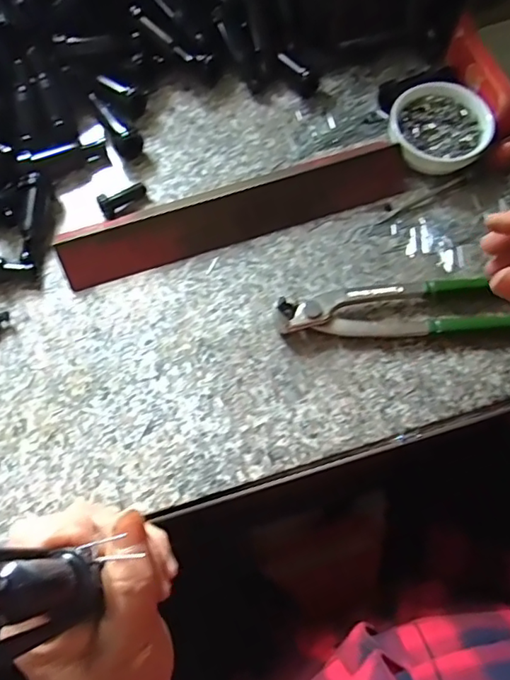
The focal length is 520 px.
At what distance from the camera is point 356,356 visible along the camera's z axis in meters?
0.360

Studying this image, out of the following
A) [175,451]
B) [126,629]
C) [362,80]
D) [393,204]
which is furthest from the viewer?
[362,80]

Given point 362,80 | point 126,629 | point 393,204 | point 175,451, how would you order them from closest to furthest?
1. point 126,629
2. point 175,451
3. point 393,204
4. point 362,80

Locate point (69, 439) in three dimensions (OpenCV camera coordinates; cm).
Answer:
(-12.2, 6.6, 33.8)

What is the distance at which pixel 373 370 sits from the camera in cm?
35.7

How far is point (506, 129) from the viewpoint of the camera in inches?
15.94

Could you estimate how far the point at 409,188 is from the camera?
411mm

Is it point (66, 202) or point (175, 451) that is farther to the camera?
point (66, 202)

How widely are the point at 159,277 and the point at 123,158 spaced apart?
0.112m

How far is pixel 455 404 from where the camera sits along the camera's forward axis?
1.144ft

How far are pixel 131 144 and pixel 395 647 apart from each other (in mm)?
402

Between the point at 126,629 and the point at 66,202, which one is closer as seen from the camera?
the point at 126,629

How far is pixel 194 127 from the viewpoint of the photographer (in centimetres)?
43.7

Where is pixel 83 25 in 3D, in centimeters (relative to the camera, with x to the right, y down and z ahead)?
(-13.7, -24.8, 42.0)

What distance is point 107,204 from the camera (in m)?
0.394

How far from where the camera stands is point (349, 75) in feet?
1.498

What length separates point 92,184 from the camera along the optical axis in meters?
0.426

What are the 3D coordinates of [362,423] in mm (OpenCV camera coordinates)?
(70, 55, 343)

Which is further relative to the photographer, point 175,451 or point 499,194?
point 499,194

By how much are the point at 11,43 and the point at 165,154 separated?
13.9 centimetres

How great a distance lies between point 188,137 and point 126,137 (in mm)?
52

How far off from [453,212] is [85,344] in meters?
0.289

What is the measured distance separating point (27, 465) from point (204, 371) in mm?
129
